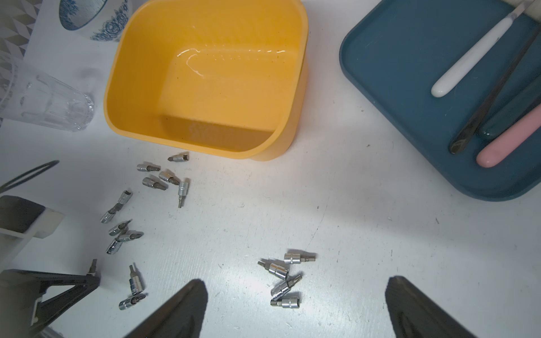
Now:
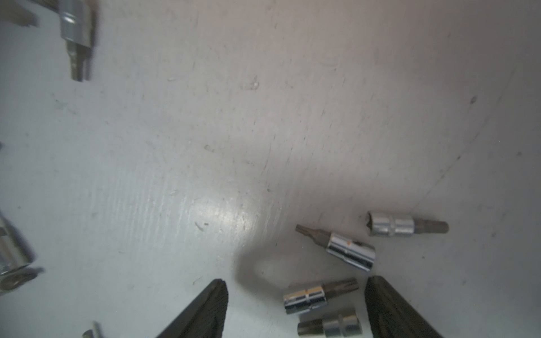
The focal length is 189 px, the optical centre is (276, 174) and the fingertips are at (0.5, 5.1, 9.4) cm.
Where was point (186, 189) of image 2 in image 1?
[215, 248]
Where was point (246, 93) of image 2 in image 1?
[239, 208]
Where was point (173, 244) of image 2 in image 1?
[208, 275]
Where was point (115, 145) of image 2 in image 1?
[189, 231]
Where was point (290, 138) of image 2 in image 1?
[255, 225]
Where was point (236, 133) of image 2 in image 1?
[236, 224]
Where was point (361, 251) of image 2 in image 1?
[281, 271]
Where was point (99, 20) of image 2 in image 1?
[189, 186]
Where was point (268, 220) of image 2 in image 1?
[248, 261]
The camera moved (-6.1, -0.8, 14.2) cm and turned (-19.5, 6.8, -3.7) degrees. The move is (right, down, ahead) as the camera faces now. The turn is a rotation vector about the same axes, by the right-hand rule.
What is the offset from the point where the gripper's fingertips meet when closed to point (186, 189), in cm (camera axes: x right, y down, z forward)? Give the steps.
In image 1: (215, 248)
Lens distortion: small, but non-square pixels can throw off triangulation
Estimated depth ≈ 9.9 cm
Right of the camera = (x - centre x) · depth / focal length = (186 - 276) · 9.9 / 189 = -4.7 cm
Down from the camera = (y - centre y) · depth / focal length = (189 - 174) · 9.9 / 189 = 0.8 cm
Offset = (right, down, depth) - fingertips = (-4.7, 0.8, 9.9) - (0.5, 5.1, 9.4) = (-5.2, -4.3, 0.5) cm
Between the fingers? no
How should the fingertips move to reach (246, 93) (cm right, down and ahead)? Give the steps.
In image 1: (239, 208)
Lens distortion: small, but non-square pixels can throw off triangulation
Estimated depth ≈ 9.0 cm
Right of the camera ≈ -1.5 cm
Down from the camera ≈ -3.6 cm
Offset = (right, down, depth) - fingertips = (-1.5, -3.6, 9.0) - (0.5, 5.1, 9.4) = (-2.0, -8.7, -0.4) cm
Between the fingers? no
